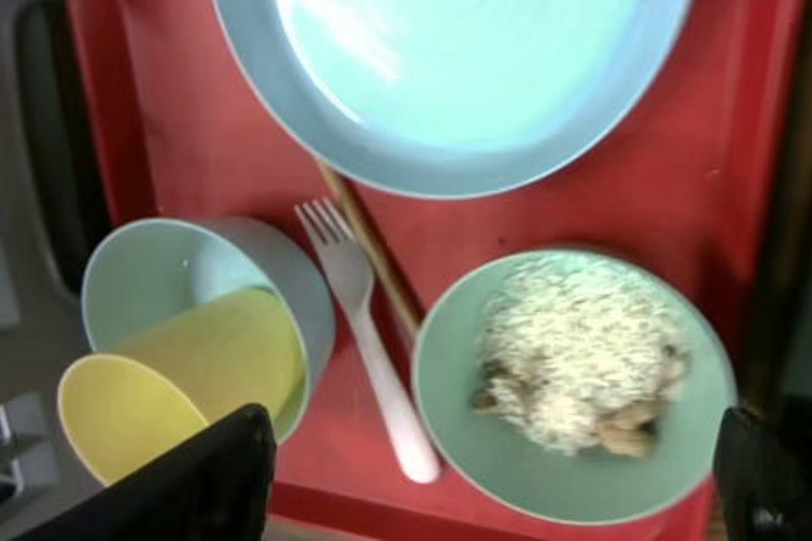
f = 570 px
My fingers reach the pale mint-green bowl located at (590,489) once I move 4 centimeters to the right, 13 centimeters down and 10 centimeters forward.
Measured along the approach axis, the fingertips are short of the red tray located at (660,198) by 14 centimeters.
With respect to the fingers, the red tray is located on the right.
